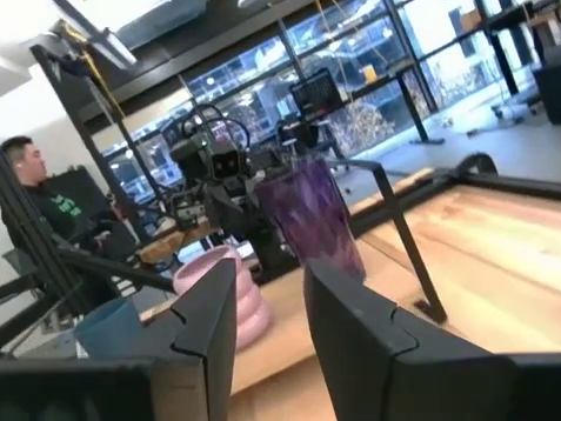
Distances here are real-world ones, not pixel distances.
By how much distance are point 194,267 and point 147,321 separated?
40.3 centimetres

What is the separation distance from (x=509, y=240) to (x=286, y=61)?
386.6 cm

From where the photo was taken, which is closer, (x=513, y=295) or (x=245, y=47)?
(x=513, y=295)

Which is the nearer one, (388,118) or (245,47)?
(245,47)

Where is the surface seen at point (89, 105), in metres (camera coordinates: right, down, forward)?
(-1.767, -0.977, 3.371)

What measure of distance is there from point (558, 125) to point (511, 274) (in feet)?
11.680

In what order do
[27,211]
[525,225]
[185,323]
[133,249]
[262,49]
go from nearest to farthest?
[185,323] → [525,225] → [27,211] → [133,249] → [262,49]

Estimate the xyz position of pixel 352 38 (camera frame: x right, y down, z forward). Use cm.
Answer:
(75.0, -183.0, 413.2)

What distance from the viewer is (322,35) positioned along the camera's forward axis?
4069 millimetres

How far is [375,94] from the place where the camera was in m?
4.365

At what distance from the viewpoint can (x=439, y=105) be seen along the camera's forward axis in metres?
4.405

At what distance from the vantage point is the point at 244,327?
0.426 meters

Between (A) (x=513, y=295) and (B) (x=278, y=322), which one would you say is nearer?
(A) (x=513, y=295)

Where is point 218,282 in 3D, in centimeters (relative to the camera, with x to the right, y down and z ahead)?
(-1.4, 1.6, 8.5)

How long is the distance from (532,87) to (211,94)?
3.178m

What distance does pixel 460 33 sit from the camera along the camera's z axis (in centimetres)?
408.5

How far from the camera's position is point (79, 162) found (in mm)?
3769

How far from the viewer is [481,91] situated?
4.427 m

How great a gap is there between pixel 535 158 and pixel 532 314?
118.99 inches

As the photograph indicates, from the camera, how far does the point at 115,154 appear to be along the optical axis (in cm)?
357.7

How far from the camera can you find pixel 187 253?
166.8 cm

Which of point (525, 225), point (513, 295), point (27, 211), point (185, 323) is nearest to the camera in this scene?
point (185, 323)

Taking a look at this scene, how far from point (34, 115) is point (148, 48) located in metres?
1.364
